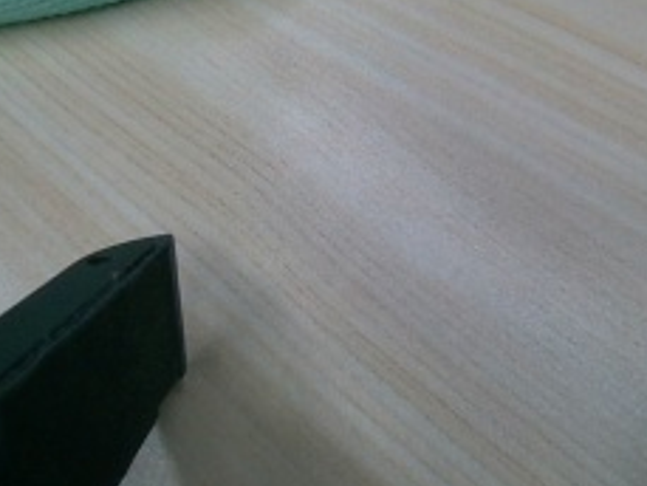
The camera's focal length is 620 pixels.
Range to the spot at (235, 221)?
Maybe 11.3 cm.
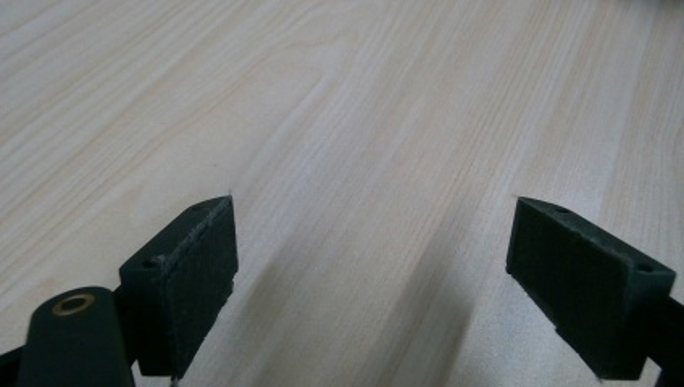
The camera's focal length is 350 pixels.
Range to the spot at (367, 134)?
Maybe 14.3 cm.
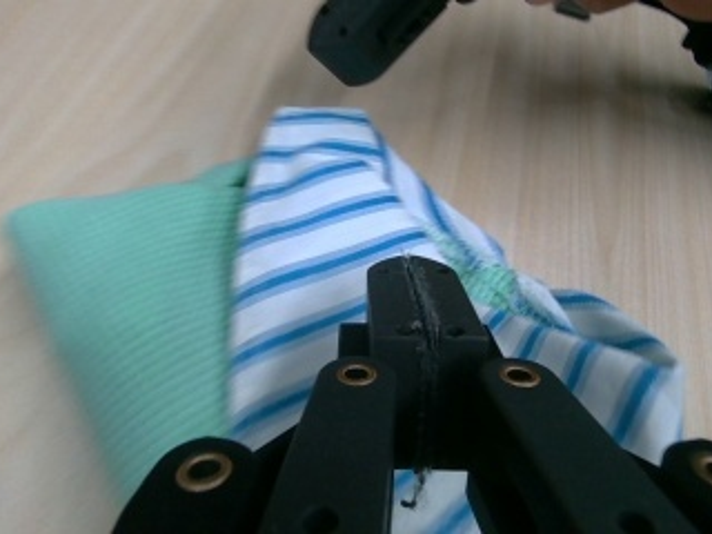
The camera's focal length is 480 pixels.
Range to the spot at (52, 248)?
Maybe 13.4 cm.
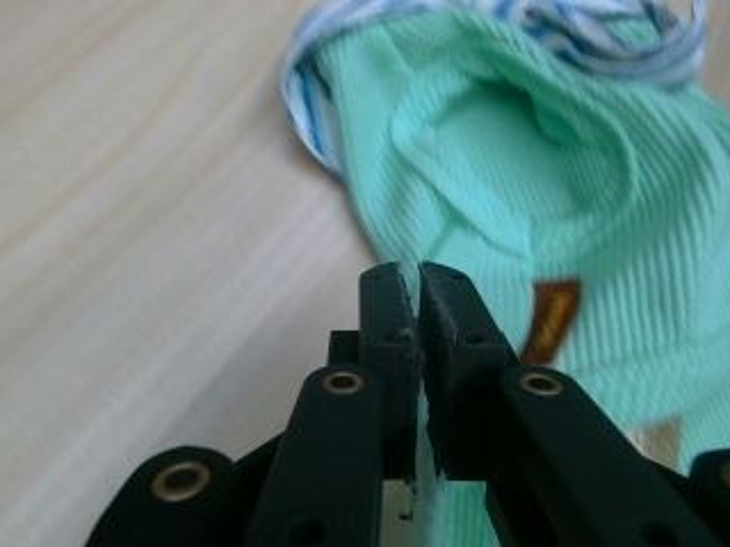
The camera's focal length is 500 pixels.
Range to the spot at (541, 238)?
Maybe 13.4 cm.
